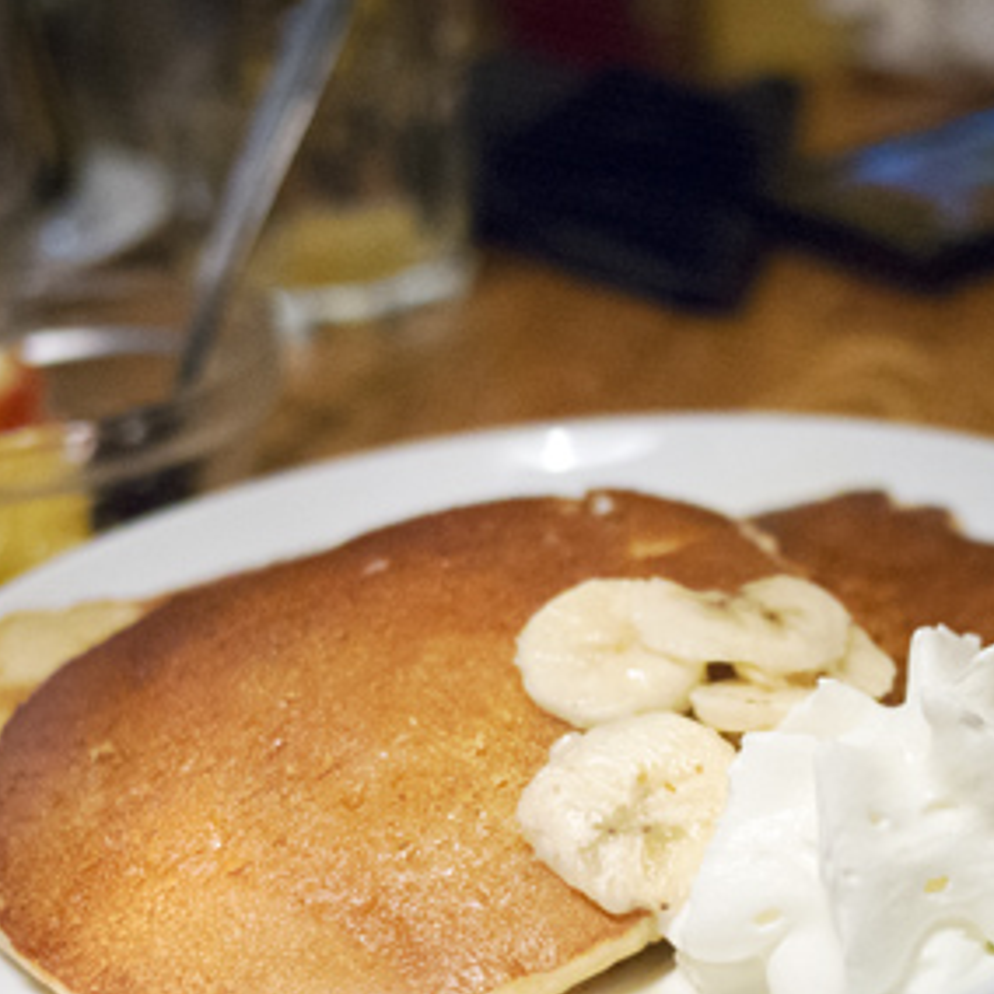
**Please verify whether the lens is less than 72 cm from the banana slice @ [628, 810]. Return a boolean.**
true

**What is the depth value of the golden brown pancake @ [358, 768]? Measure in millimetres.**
328

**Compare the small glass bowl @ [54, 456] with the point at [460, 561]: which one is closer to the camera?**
point at [460, 561]

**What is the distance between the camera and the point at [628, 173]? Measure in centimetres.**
64.6

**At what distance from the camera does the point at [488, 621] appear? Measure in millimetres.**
350

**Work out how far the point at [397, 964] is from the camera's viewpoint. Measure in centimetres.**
30.1

